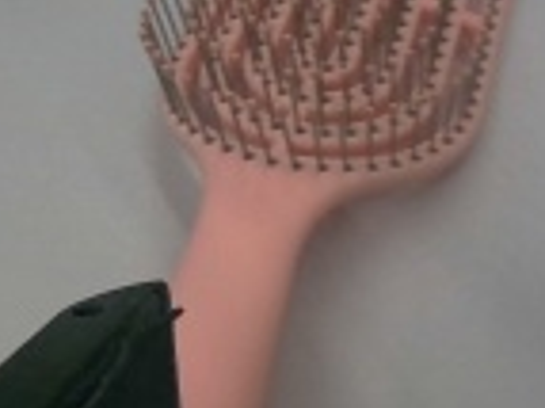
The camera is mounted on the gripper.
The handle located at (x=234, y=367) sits 14.1 centimeters from the camera.
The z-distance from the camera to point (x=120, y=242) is 18.2 centimeters.
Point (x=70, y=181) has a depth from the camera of 19.2 centimeters.
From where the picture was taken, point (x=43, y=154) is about 19.7 centimeters away.
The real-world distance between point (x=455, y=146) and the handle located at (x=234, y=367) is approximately 6.8 centimeters.
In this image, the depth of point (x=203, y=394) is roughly 13.9 centimeters.
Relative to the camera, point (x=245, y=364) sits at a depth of 14.2 centimeters.
